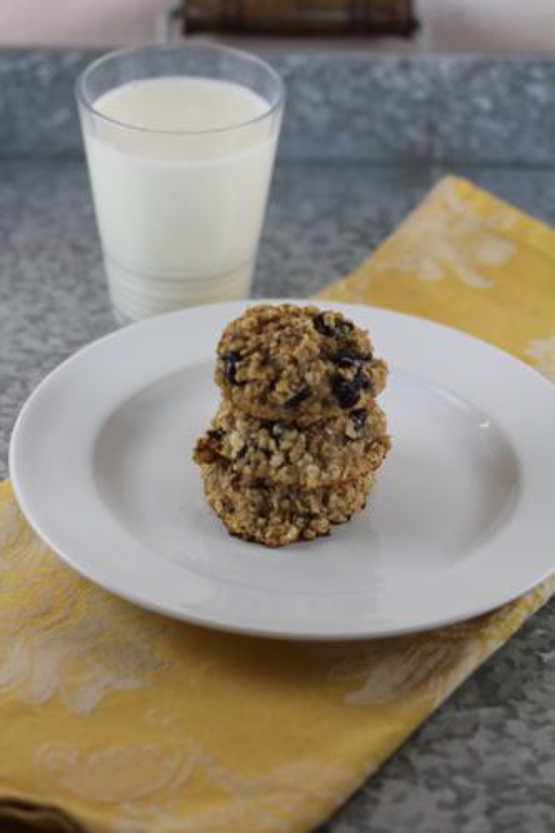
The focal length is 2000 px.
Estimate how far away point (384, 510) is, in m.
0.656
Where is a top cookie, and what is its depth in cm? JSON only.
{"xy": [297, 364], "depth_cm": 61.7}
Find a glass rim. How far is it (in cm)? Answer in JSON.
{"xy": [177, 47], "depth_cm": 80.0}
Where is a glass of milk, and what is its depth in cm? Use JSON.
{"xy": [180, 169], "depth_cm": 74.5}
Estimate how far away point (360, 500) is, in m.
0.650
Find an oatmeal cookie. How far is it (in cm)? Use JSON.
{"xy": [297, 447], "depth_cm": 62.6}
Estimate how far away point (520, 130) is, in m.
0.914
